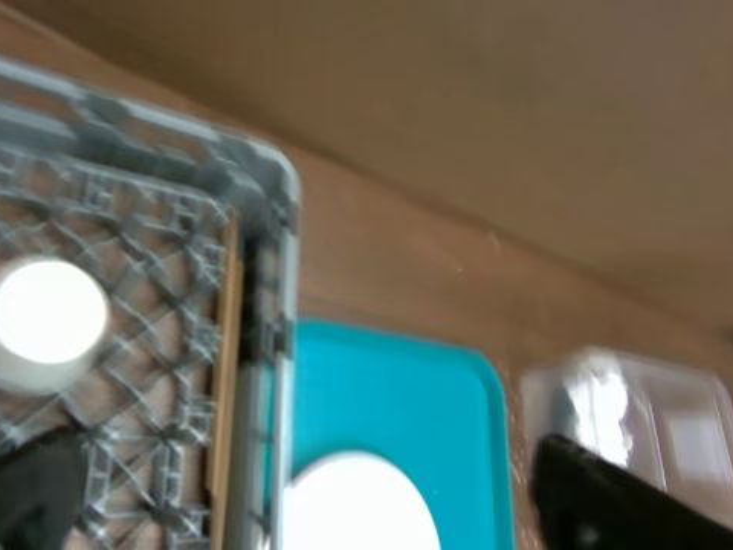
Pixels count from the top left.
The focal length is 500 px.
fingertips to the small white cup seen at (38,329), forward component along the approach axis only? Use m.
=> The forward offset of the small white cup seen at (38,329) from the gripper's fingertips along the gripper's axis is 0.152 meters.
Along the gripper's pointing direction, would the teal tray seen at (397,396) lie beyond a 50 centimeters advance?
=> no
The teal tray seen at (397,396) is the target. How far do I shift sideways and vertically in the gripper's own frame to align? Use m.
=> The sideways and vertical offset from the gripper's axis to the teal tray seen at (397,396) is 0.090 meters right and 0.264 meters down.
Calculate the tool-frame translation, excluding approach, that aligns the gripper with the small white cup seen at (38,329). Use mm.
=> Aligning the claw with the small white cup seen at (38,329) in the end effector's frame takes 143 millimeters left and 68 millimeters down.
